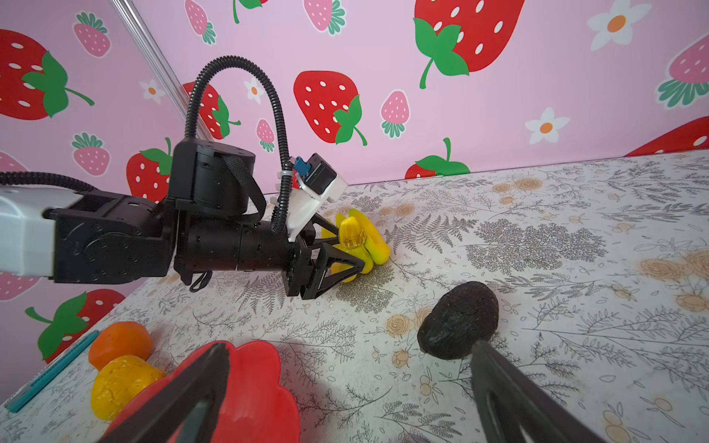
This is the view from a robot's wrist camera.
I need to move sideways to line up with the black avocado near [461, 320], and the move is 10.6 centimeters right.
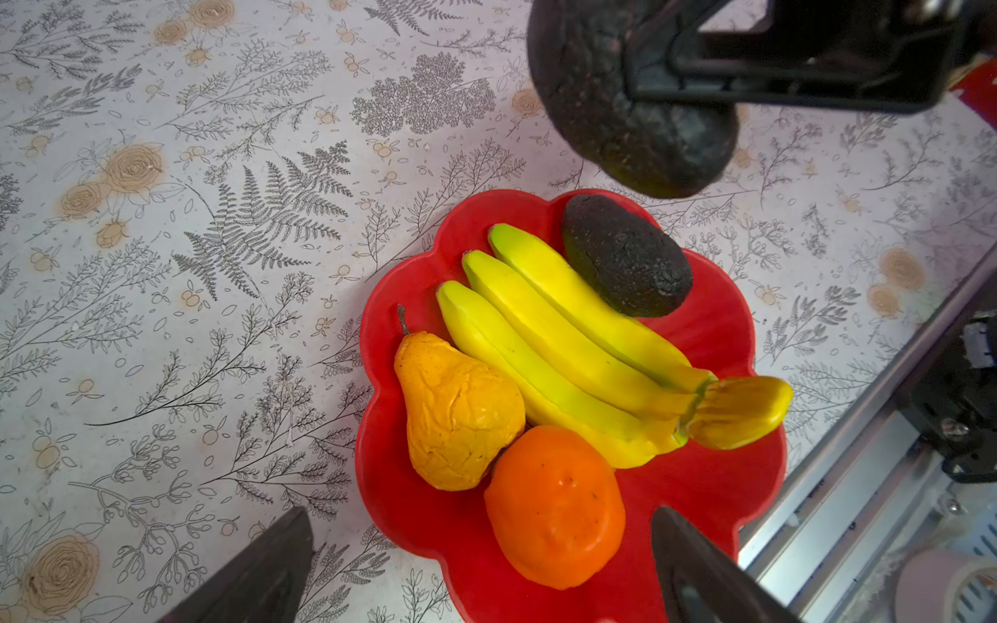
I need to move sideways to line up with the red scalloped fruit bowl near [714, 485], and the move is 13.0 centimeters right.
